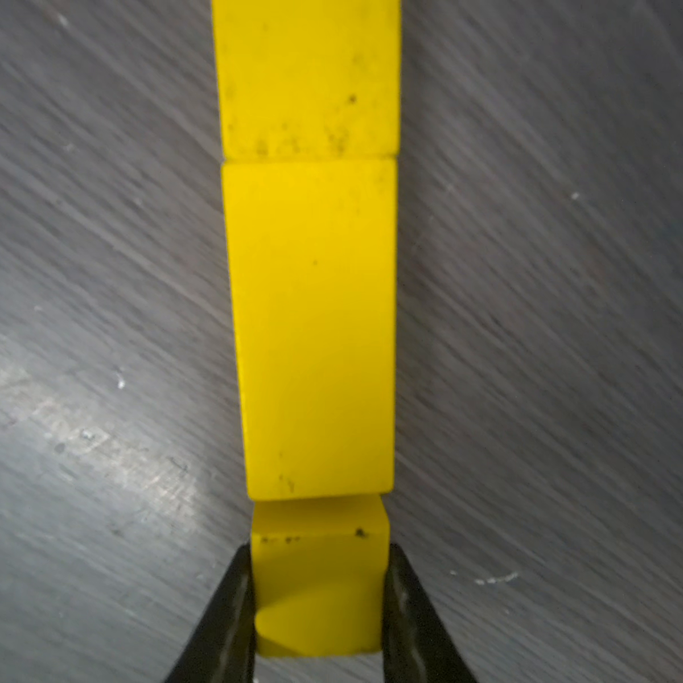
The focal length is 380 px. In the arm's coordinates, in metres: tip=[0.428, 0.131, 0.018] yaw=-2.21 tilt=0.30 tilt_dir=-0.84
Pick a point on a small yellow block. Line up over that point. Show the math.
Small yellow block: pixel (320, 592)
Spot straight below the gripper: (329, 562)
Gap right in the picture ≈ -0.002 m
Gap up in the picture ≈ 0.005 m, ignoring height (the point only appears below the landing spot because of the viewpoint)
Picture right, in the arm's axes = (cos(yaw), sin(yaw)) = (cos(-2.21), sin(-2.21)) = (-0.597, -0.803)
Picture up, in the arm's axes = (-sin(yaw), cos(yaw)) = (0.803, -0.597)
Move = gap right * picture right + gap up * picture up = -0.002 * (-0.597, -0.803) + 0.005 * (0.803, -0.597) = (0.005, -0.001) m
New position = tip + move = (0.428, 0.131) + (0.005, -0.001) = (0.433, 0.130) m
Distance to move = sqrt(0.005^2 + (-0.001)^2) = 0.005 m
Lined up before the move (within 0.02 m)? 0.005 < 0.02, so yes
